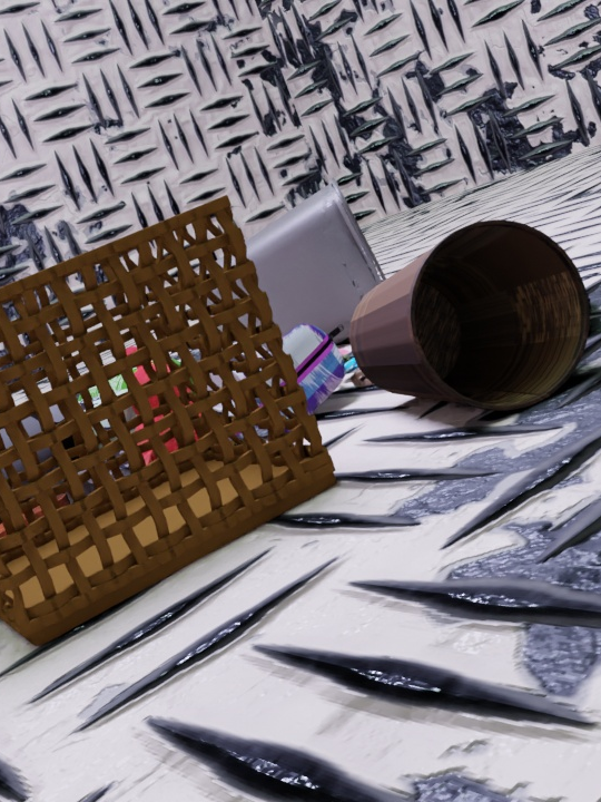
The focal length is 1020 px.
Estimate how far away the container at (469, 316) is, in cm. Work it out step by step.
Edge pixels: (352, 314), (589, 314)
Actual size ≈ 18.3 cm
Apparent size = 589 − 352 = 237 px
Distance from the camera = focal length × actual size ÷ apparent size = 1020 × 18.3 ÷ 237 = 78.8 cm
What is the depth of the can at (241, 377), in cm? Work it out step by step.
Edge pixels: (210, 380), (270, 380)
Actual size ≈ 6.9 cm
Apparent size = 270 − 210 = 60 px
Distance from the camera = focal length × actual size ÷ apparent size = 1020 × 6.9 ÷ 60 = 117.3 cm
